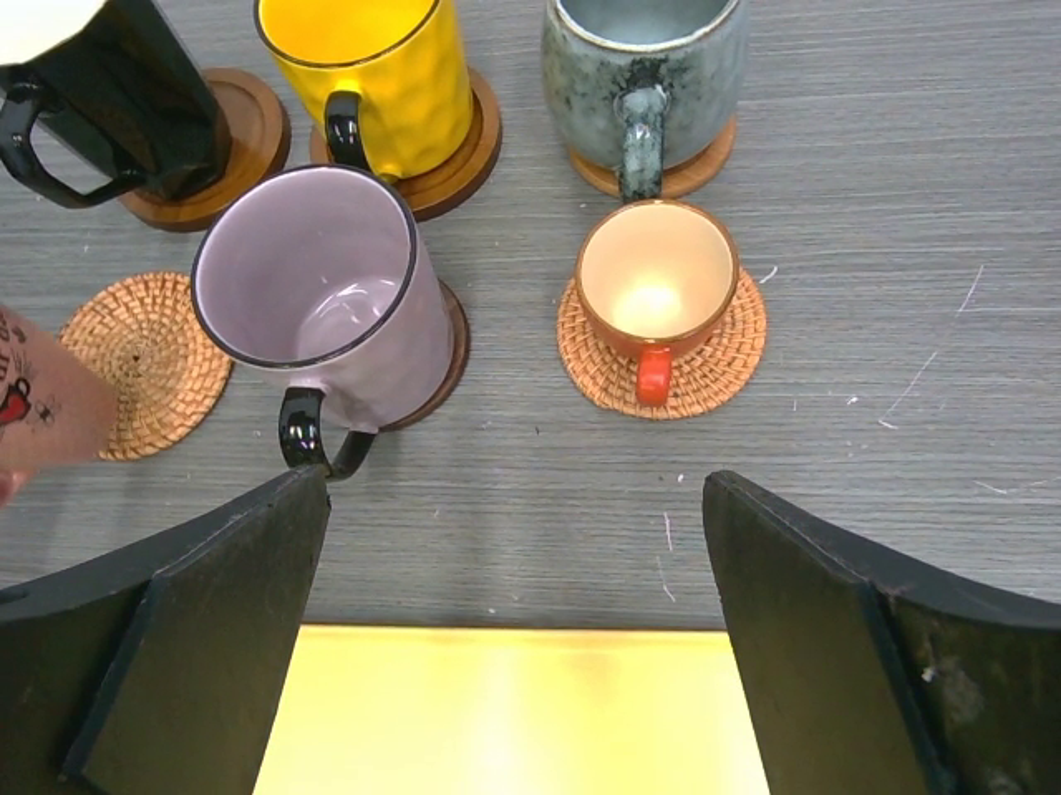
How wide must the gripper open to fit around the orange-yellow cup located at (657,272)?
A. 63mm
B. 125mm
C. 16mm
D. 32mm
A

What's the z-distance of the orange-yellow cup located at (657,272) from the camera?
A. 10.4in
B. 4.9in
A

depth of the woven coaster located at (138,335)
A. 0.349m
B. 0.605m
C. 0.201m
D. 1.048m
A

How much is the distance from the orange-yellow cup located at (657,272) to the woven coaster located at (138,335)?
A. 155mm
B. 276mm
B

